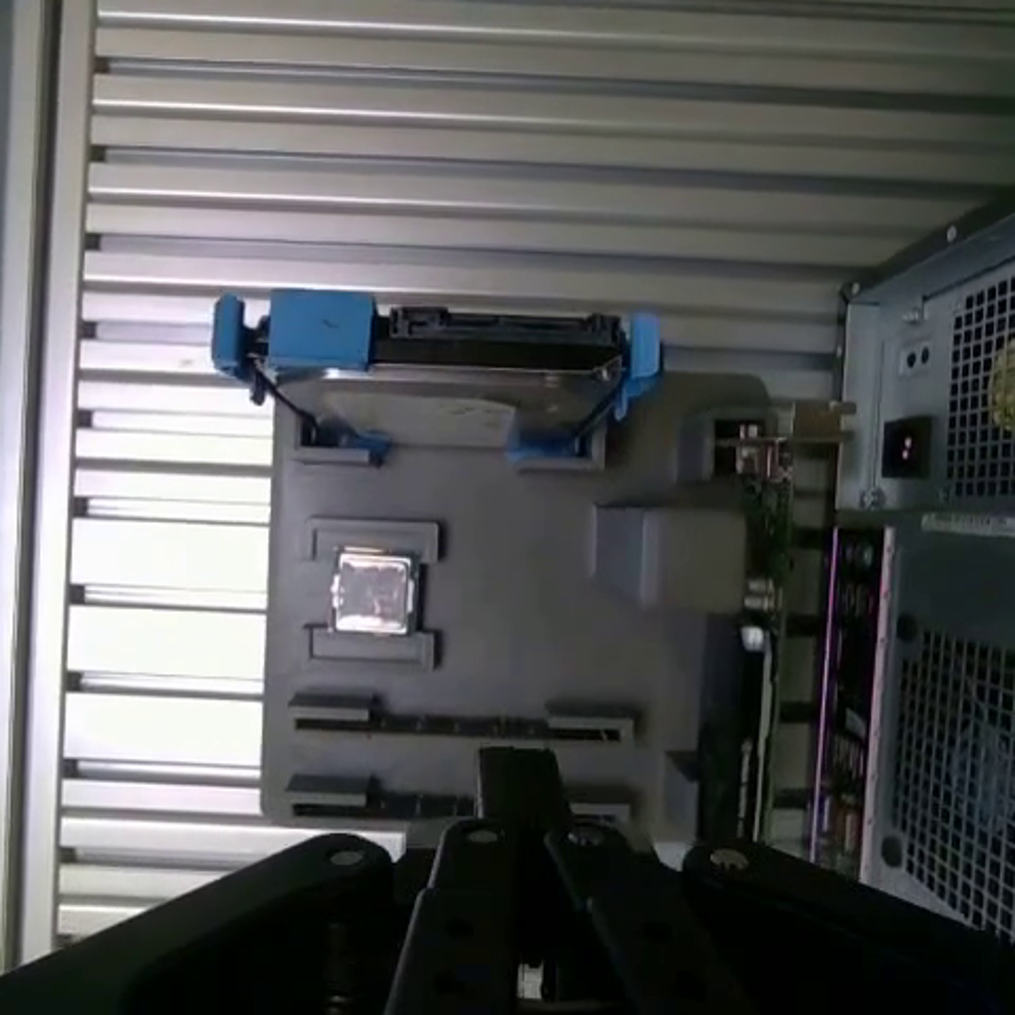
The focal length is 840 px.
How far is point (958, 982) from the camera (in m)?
0.080
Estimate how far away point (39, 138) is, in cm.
37.1
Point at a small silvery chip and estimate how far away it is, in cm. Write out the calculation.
Pixel: (375, 582)
Edges: (332, 589), (414, 595)
Size in pixels = √((414 - 332)² + (595 - 589)²) = 82 px
Actual size ≈ 3.5 cm
Distance = focal length · actual size / size in pixels = 840 · 3.5 / 82 = 35.9 cm
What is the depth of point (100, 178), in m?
0.373
